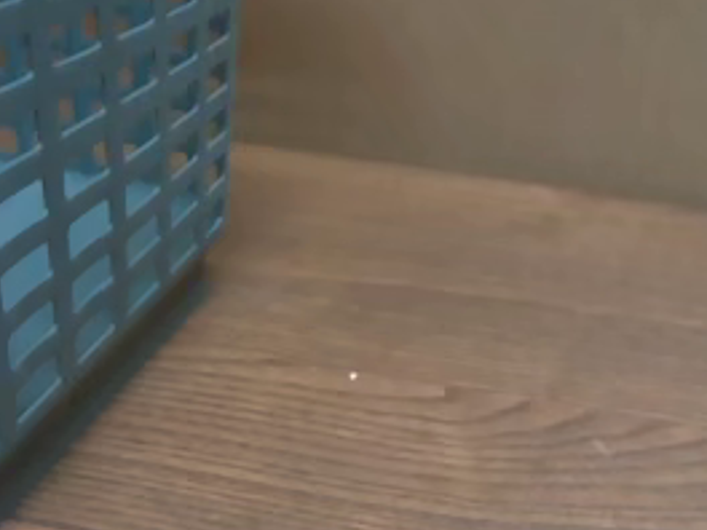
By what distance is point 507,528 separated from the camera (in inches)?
12.79

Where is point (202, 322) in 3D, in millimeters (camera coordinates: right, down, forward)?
(-72, 29, 454)

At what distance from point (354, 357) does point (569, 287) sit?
0.445 feet

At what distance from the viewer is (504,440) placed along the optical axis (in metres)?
0.369

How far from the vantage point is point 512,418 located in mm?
382

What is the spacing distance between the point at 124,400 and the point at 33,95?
0.164m

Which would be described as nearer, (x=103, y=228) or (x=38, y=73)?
(x=38, y=73)

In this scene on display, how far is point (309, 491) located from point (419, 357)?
102 mm

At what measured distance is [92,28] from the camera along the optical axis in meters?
0.308

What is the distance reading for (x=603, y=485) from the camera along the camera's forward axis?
34.3 cm

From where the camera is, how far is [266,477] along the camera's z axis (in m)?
0.355

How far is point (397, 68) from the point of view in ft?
2.036

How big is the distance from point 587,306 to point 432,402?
122 millimetres

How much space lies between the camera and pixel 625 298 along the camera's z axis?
47.2 cm

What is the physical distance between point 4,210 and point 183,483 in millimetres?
127

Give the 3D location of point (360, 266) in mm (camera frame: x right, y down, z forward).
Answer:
(6, 1, 504)

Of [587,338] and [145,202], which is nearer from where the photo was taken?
[145,202]

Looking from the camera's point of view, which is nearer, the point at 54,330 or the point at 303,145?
the point at 54,330

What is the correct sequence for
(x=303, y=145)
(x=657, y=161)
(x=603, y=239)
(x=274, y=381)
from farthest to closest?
(x=303, y=145) → (x=657, y=161) → (x=603, y=239) → (x=274, y=381)

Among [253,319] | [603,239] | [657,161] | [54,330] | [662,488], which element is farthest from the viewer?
[657,161]

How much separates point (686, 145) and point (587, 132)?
0.069 metres

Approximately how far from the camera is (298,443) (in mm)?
372

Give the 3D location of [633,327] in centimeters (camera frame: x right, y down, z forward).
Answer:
(14.9, 3.4, 44.7)
